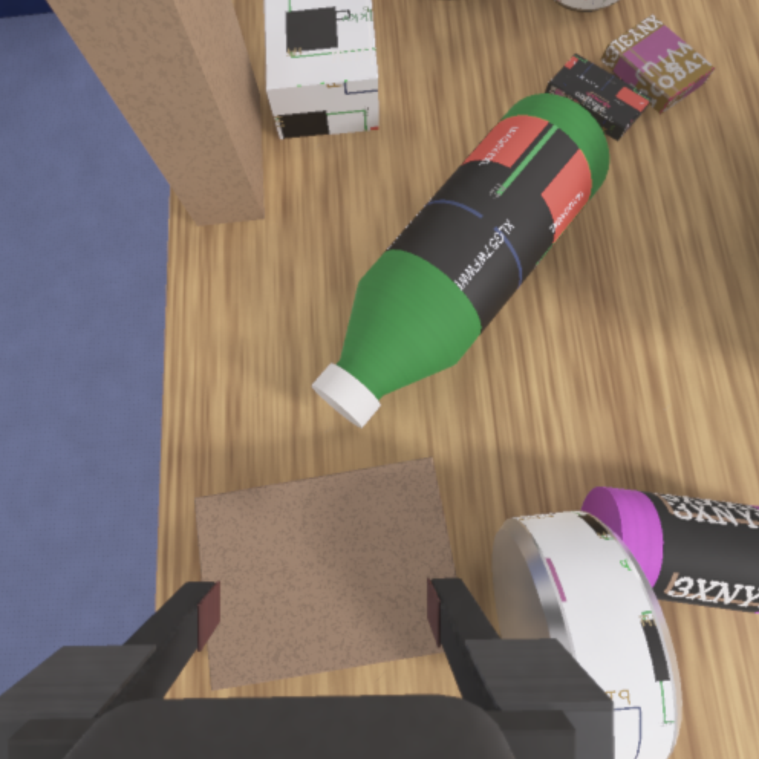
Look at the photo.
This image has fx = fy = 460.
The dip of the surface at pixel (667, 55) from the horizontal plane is 0 degrees.
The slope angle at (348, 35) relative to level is 0 degrees.
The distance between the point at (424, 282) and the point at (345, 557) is 4.8 inches.
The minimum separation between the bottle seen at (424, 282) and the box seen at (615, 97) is 2.2 inches.
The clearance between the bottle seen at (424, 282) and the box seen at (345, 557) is 0.7 inches.
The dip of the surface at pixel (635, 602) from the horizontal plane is 24 degrees.
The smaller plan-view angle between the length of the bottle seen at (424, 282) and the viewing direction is 42 degrees.
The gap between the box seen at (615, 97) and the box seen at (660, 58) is 0.2 inches.
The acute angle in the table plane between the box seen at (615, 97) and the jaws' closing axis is 42 degrees.
